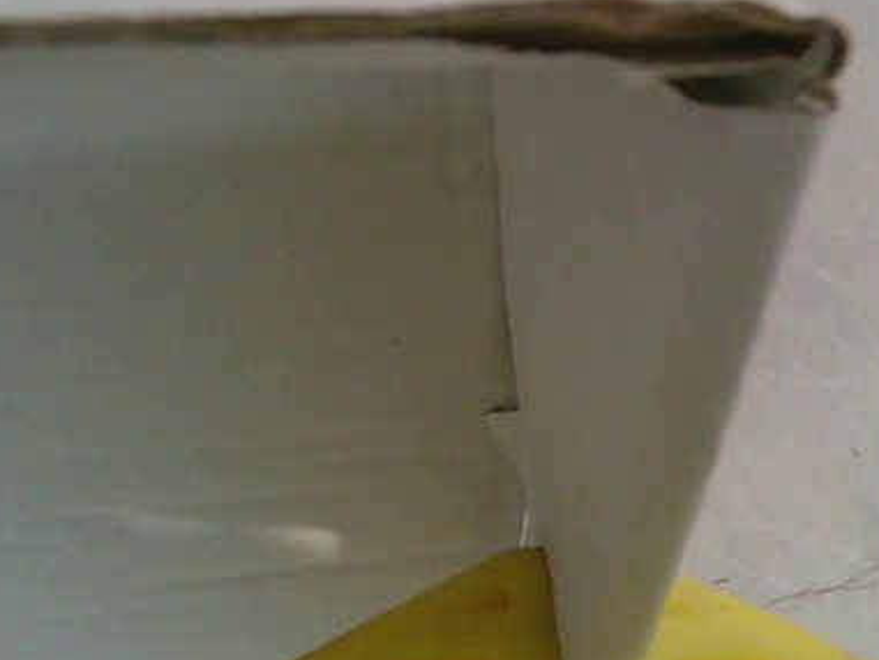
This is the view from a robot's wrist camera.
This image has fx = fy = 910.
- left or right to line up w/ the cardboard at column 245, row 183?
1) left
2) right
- 1
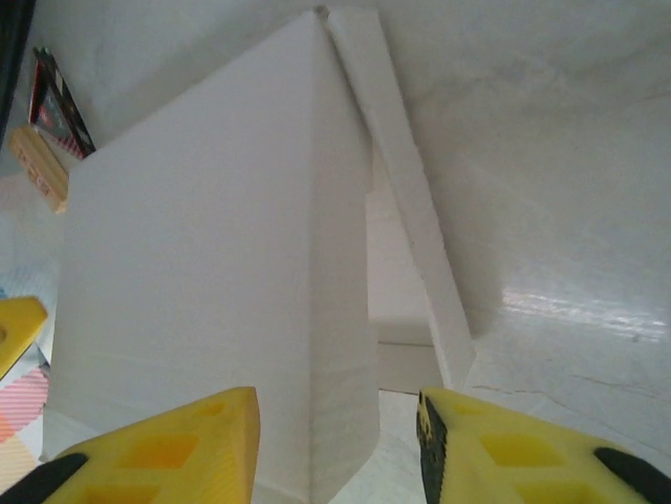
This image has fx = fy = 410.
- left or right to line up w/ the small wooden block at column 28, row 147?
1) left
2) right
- 1
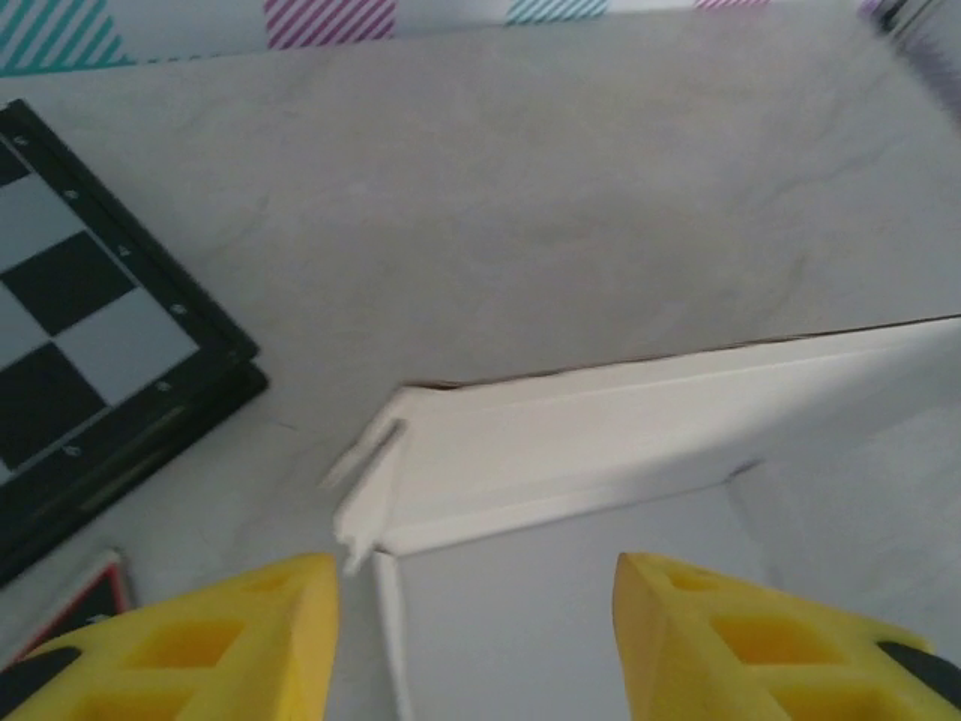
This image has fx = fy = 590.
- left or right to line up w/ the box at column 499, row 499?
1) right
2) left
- 1
